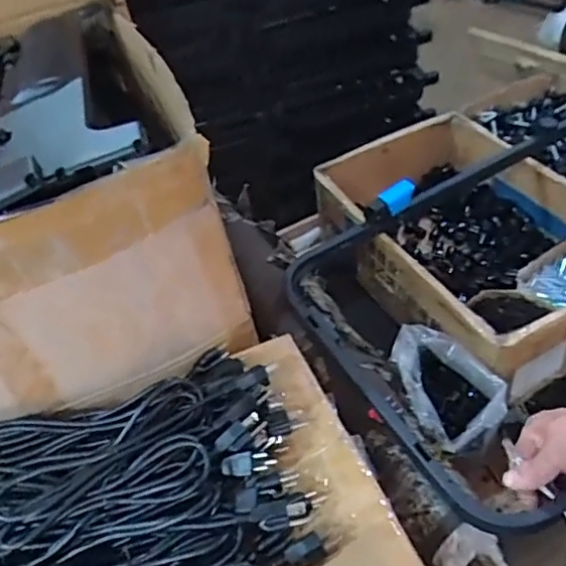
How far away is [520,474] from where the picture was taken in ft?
2.051

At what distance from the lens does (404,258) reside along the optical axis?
0.950m

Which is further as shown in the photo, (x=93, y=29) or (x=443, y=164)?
(x=443, y=164)

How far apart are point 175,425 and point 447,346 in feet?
1.363

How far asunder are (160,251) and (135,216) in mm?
62

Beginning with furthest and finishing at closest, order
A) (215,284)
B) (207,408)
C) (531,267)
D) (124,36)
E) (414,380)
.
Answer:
(531,267)
(124,36)
(414,380)
(215,284)
(207,408)

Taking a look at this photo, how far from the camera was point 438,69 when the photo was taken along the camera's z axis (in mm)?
1842

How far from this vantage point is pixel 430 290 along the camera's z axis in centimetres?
90.3

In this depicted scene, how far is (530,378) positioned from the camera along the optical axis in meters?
0.895

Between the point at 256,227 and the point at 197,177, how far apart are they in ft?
1.410

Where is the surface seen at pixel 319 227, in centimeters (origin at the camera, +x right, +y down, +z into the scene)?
(7.9, -12.0, 128.3)

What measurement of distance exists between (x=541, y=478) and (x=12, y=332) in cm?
56.8

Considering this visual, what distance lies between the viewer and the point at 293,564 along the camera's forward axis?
55.9cm

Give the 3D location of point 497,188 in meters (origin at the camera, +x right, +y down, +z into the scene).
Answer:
(0.415, -0.183, 1.161)

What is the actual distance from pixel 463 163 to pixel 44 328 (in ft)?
3.129

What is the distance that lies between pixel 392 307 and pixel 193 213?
1.670ft

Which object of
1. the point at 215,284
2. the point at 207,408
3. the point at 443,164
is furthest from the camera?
the point at 443,164

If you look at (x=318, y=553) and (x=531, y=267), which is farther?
(x=531, y=267)

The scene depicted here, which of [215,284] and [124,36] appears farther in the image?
[124,36]

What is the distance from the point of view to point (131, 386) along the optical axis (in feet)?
2.372

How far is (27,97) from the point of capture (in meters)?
0.737

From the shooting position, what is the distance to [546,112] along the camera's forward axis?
1231 millimetres

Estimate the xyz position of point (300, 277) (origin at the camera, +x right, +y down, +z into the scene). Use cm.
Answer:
(2.8, -0.9, 94.5)
